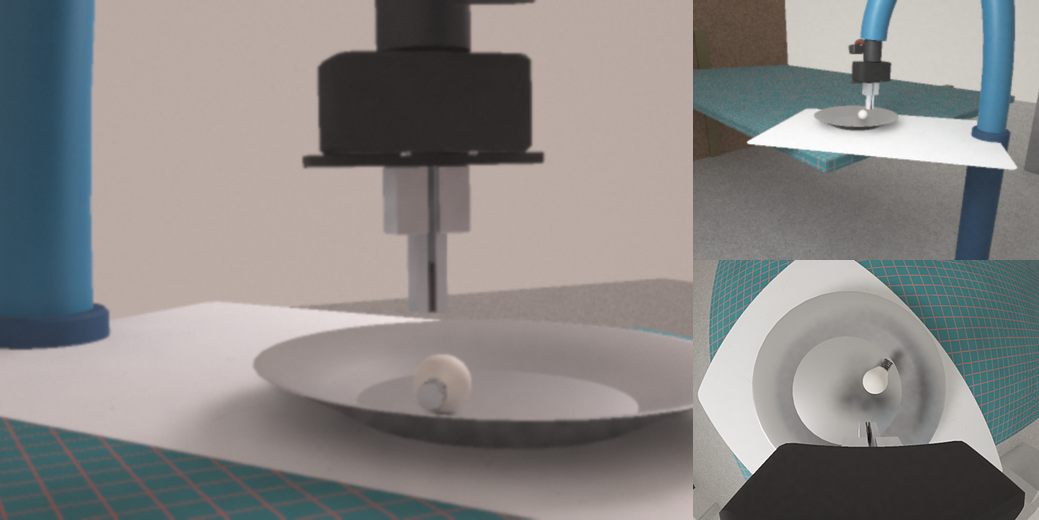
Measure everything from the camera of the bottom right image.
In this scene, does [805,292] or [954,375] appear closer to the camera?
[805,292]

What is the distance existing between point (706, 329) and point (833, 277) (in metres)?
1.411

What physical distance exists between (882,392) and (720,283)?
0.359 m

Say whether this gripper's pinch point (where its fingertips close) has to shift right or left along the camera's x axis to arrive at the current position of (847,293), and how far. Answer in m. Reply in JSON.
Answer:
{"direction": "left", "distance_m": 0.020}

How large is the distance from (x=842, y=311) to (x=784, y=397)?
0.125 m

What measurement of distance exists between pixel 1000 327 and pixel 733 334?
43.8cm

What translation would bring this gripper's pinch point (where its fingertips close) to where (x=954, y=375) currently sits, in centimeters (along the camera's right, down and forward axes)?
(12.1, -5.7, 4.3)

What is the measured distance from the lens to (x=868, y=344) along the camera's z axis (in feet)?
0.579

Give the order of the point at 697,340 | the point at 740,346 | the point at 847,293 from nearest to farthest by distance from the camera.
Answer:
the point at 847,293
the point at 740,346
the point at 697,340

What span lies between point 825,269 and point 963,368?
235mm

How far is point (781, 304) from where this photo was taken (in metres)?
0.167

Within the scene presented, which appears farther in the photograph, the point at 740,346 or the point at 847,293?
the point at 740,346

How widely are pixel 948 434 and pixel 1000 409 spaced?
0.120 meters

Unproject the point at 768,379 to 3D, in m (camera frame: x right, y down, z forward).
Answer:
(-0.119, -0.012, 0.164)

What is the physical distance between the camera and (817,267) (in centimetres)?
16.3

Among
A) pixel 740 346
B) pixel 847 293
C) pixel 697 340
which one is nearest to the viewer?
pixel 847 293

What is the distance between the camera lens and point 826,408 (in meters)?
0.184

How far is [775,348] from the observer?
0.158 meters

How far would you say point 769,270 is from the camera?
158mm

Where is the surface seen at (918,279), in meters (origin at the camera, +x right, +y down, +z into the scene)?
(0.077, -0.152, 0.172)

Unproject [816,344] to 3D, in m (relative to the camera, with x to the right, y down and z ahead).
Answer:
(-0.058, -0.054, 0.173)

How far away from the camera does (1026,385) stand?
202 millimetres

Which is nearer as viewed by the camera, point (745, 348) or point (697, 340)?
point (745, 348)

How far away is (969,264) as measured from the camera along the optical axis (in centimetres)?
16.9

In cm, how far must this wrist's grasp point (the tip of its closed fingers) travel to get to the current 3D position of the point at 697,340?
162.4

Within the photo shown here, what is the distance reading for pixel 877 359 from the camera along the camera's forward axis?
0.179 metres
